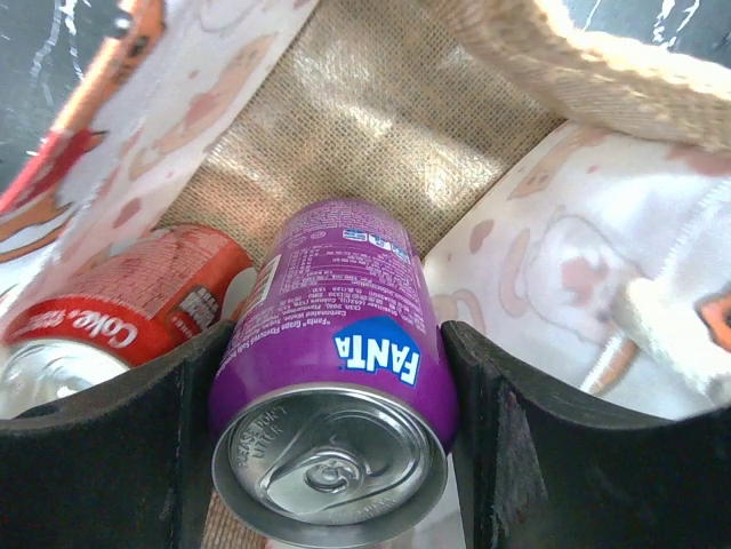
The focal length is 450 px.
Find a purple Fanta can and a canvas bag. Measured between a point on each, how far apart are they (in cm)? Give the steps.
Purple Fanta can: pixel (334, 403), depth ~ 9.4 cm
Canvas bag: pixel (374, 94), depth ~ 20.2 cm
Difference across the image ~ 10.9 cm
Depth difference = 20.2 - 9.4 = 10.8 cm
Straight-line distance = sqrt(difference across the image**2 + depth difference**2) = sqrt(10.9**2 + 10.8**2) = 15.3 cm
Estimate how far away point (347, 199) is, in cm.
17.4
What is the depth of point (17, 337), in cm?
11.9
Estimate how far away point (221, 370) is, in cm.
10.5
